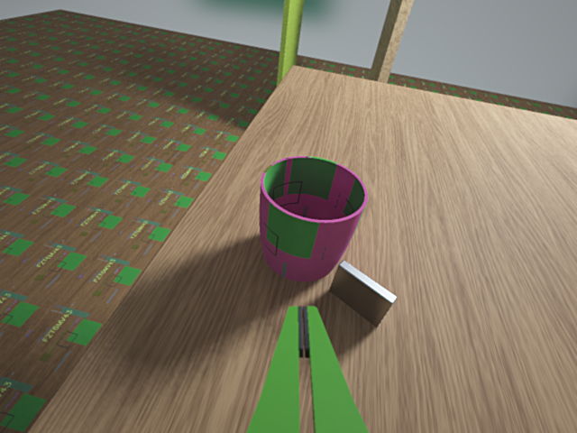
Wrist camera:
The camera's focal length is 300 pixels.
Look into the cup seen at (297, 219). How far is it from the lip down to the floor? 8.6 cm
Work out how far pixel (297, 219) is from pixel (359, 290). 8.9 cm
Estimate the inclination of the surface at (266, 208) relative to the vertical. 1°
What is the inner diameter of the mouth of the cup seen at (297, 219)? 9.1 cm
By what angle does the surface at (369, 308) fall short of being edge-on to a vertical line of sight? 0°
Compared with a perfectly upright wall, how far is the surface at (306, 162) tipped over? 1°
